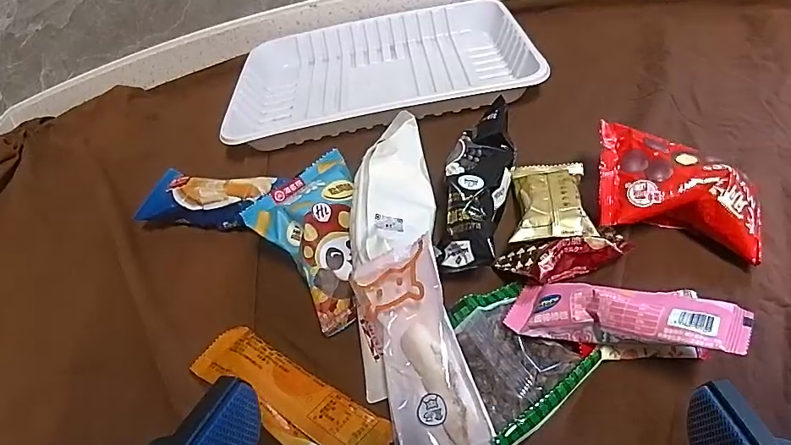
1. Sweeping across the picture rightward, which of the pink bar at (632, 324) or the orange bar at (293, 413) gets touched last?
the pink bar
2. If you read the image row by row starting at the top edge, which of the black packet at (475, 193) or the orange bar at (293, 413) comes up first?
the black packet
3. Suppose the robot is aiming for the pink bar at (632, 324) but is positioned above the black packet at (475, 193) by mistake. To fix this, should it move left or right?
right
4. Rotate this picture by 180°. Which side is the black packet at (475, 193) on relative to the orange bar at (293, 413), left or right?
left
